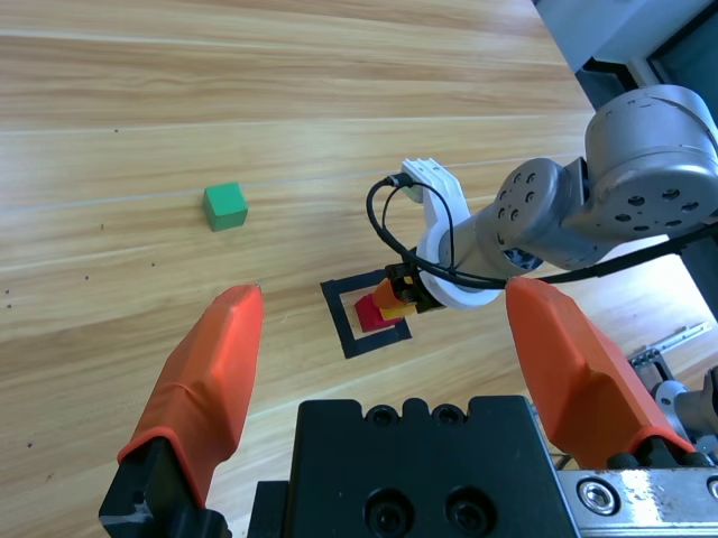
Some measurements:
What is the distance between the camera and the square? Round it.
Approx. 56 cm
What's the distance to the green cube from the camera position? Round it.
Approx. 52 cm
Measure how far the green cube near x=226, y=206 and the square near x=343, y=331 are from each other. Round it.
Approx. 21 cm
Measure the width of the green cube from the image. Round it.
Approx. 5 cm
